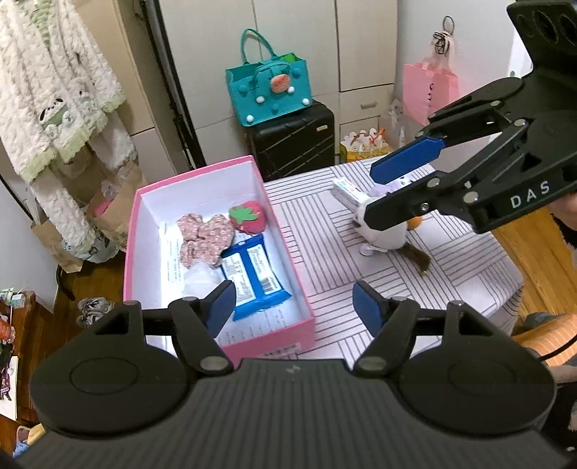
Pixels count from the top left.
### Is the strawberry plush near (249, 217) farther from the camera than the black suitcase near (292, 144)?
no

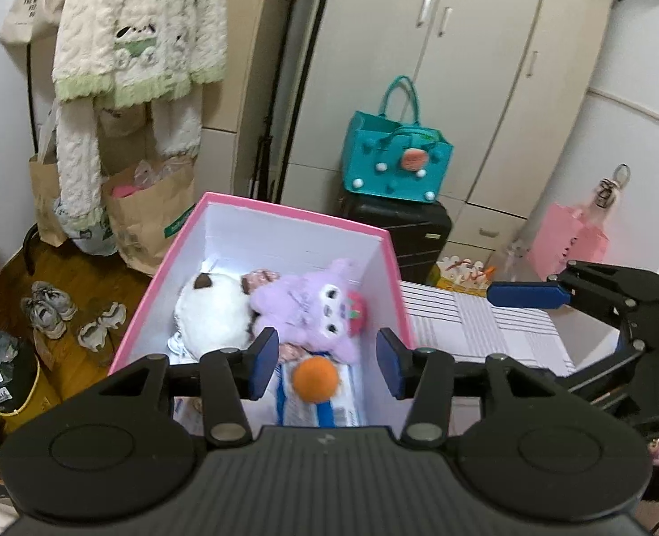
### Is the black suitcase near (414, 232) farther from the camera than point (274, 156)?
no

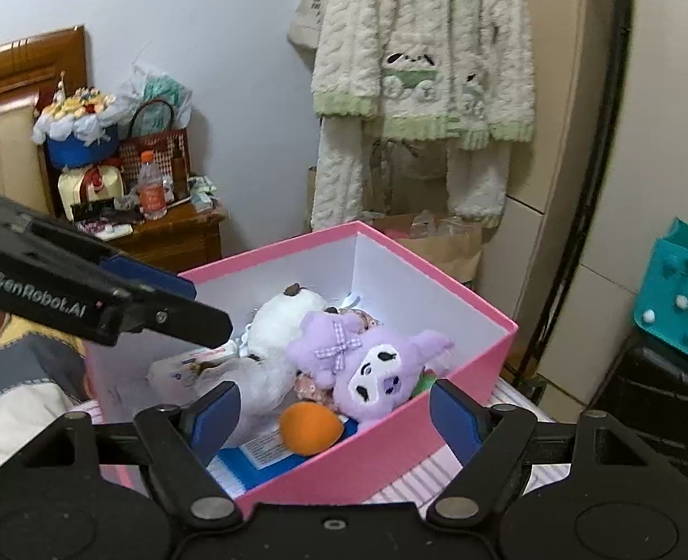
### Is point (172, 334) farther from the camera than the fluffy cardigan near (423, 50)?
no

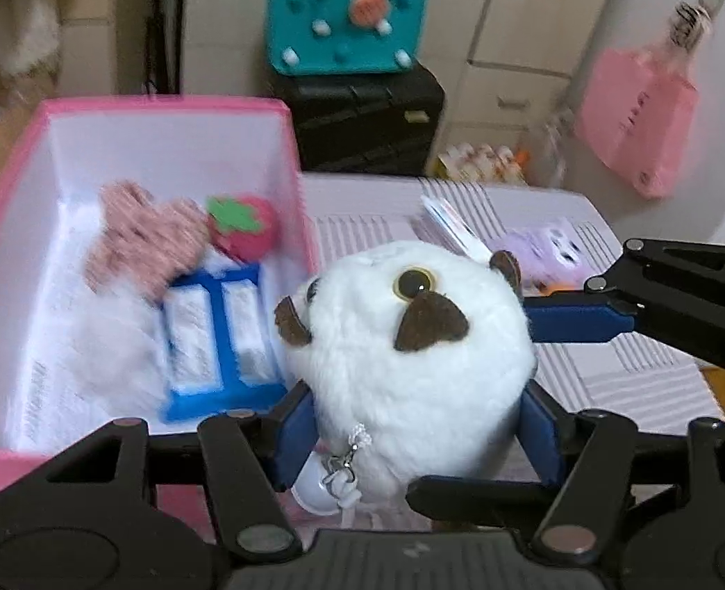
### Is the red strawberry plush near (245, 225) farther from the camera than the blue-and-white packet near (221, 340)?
yes

